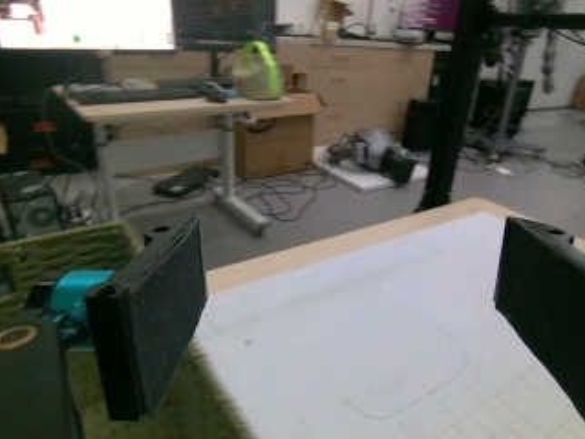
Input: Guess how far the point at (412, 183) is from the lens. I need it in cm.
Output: The point at (412, 183) sits about 263.7 cm away.
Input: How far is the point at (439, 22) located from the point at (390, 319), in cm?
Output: I get 349.6 cm.
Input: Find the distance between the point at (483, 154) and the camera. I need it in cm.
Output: About 325.0 cm.
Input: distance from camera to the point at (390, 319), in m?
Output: Maybe 0.439 m.
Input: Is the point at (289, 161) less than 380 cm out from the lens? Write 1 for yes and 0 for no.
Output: 1
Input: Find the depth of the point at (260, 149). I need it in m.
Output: Depth: 2.532 m.
